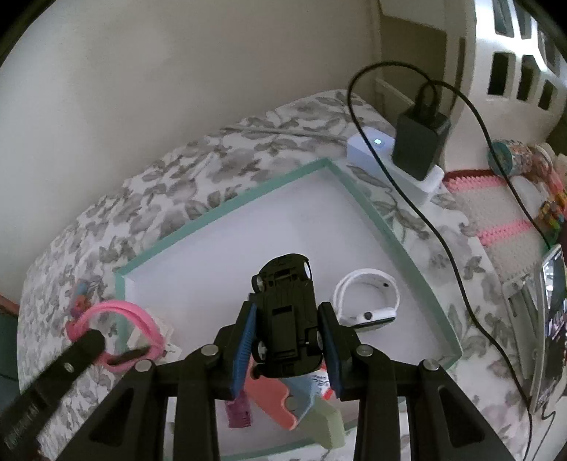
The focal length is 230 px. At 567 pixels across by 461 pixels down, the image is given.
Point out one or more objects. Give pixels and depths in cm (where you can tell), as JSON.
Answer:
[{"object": "black charger", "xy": [421, 144], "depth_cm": 16.6}, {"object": "white watch", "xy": [368, 300], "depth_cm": 17.9}, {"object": "phone", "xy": [553, 320]}, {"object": "pink band", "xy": [133, 313]}, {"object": "pink comb", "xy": [240, 412], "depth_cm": 14.2}, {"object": "tray", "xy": [221, 210], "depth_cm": 24.2}]

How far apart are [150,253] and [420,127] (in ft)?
1.02

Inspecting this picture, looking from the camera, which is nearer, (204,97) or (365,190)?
(365,190)

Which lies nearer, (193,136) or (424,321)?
(424,321)

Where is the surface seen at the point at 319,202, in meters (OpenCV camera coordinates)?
(0.039, -0.031, 0.243)

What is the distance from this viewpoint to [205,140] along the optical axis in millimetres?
378

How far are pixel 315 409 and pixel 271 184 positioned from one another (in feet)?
0.70

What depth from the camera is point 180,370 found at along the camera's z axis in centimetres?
6.3

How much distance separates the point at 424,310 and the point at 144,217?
0.39 metres

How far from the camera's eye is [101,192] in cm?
42.8

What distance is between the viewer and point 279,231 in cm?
23.5

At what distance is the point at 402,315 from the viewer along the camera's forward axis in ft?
0.54

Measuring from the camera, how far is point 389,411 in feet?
0.14

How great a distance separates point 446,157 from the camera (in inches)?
8.90

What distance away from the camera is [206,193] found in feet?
0.97

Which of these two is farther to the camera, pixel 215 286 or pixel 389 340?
pixel 215 286

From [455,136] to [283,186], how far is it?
0.744ft

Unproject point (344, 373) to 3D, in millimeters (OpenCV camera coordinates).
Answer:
(21, 48, 63)
